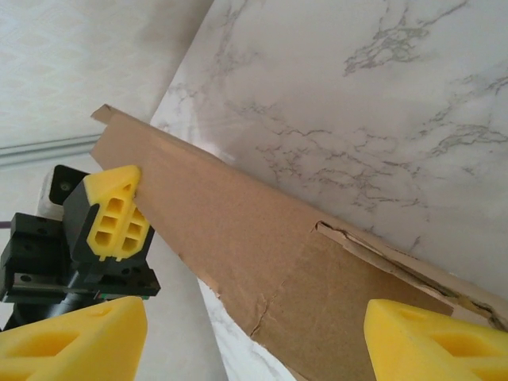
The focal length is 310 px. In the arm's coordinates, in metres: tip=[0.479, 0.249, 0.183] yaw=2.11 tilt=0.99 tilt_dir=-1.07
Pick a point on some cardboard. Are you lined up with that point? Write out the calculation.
Cardboard: pixel (294, 273)
Going straight down, the gripper lands at: (355, 266)
Gap right in the picture ~ -0.021 m
Gap up in the picture ~ -0.011 m
Picture right, in the arm's axes = (cos(yaw), sin(yaw)) = (cos(2.11), sin(2.11)) = (-0.513, 0.858)
Picture up, in the arm's axes = (-sin(yaw), cos(yaw)) = (-0.858, -0.513)
Move = gap right * picture right + gap up * picture up = -0.021 * (-0.513, 0.858) + (-0.011) * (-0.858, -0.513) = (0.020, -0.012) m
Target = tip + move = (0.479, 0.249) + (0.020, -0.012) = (0.499, 0.237) m
Distance to move = sqrt(0.020**2 + (-0.012)**2) = 0.023 m
Lined up (within 0.02 m)? 0.023 >= 0.02, so no
